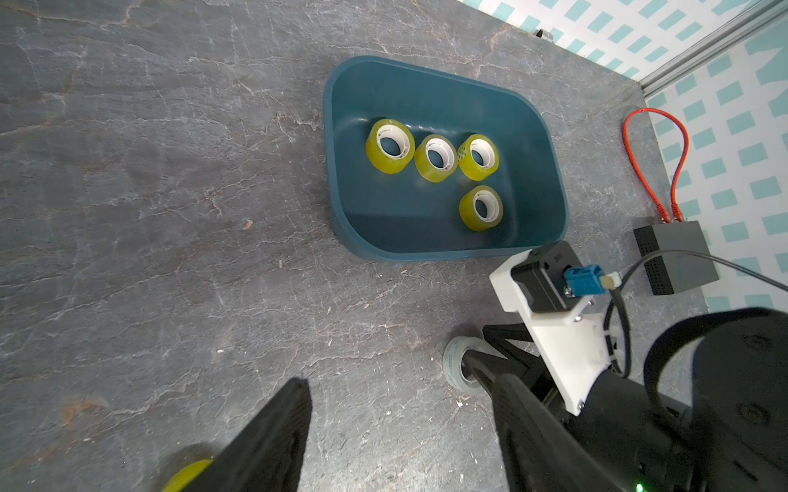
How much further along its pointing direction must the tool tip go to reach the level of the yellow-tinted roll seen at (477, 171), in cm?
I'd say 25.6 centimetres.

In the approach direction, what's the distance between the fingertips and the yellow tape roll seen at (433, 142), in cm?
25.4 centimetres or so.

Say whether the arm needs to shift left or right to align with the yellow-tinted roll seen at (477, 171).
Right, as far as I can tell.

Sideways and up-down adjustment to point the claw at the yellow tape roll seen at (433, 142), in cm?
Slide 4.1 centimetres right and 4.0 centimetres up.

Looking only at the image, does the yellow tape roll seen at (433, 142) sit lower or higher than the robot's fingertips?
In the image, the yellow tape roll seen at (433, 142) appears higher than the robot's fingertips.

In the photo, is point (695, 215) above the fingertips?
Yes.

